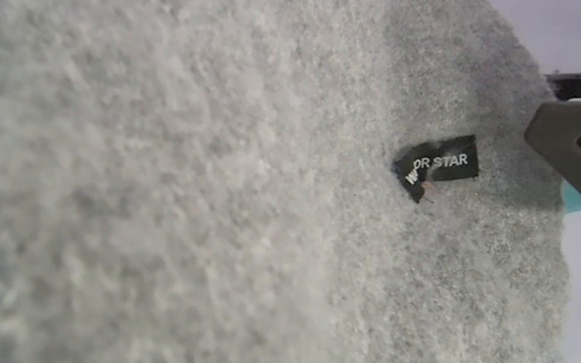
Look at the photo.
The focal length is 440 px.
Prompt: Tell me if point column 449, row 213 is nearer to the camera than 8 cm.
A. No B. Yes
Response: A

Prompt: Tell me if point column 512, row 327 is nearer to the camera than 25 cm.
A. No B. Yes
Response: B

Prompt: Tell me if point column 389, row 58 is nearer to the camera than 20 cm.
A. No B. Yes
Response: B

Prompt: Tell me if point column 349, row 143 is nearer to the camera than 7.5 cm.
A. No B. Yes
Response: A

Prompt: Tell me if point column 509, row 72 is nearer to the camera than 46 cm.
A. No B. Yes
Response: B

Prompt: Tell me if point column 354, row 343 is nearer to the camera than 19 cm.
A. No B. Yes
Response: B

